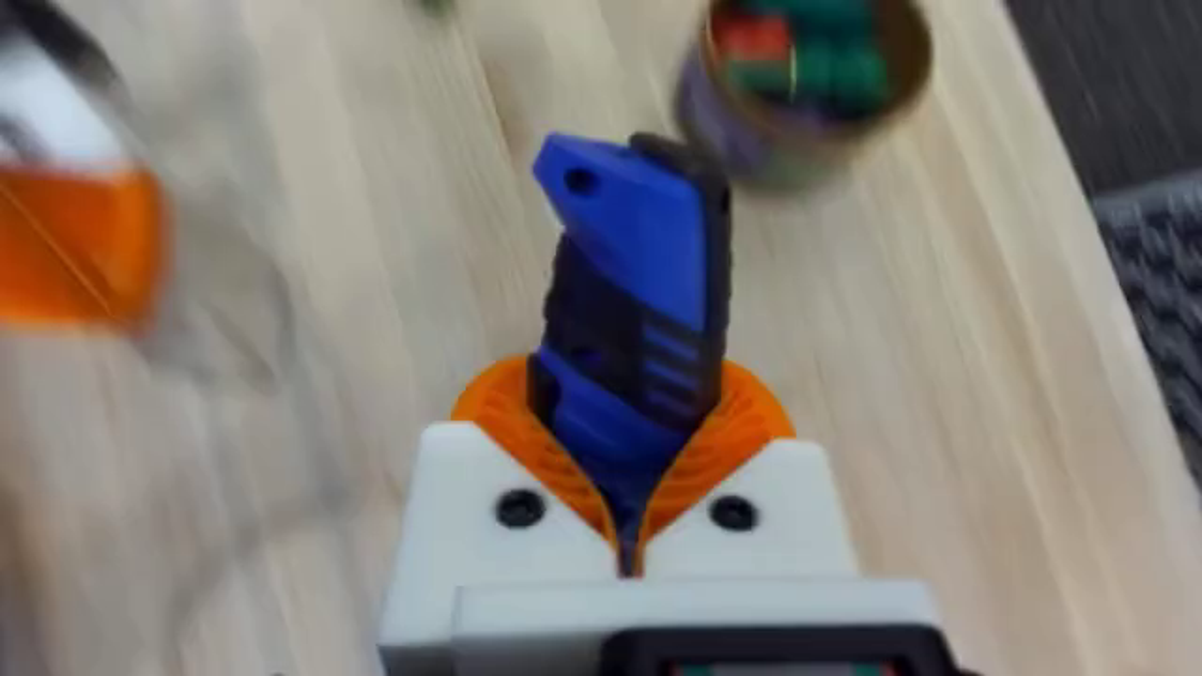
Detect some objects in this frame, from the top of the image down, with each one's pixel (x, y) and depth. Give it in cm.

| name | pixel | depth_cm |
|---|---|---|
| red object | [735, 36] | 41.3 |
| green object | [861, 76] | 40.8 |
| green object | [772, 79] | 40.5 |
| round container | [757, 141] | 39.6 |

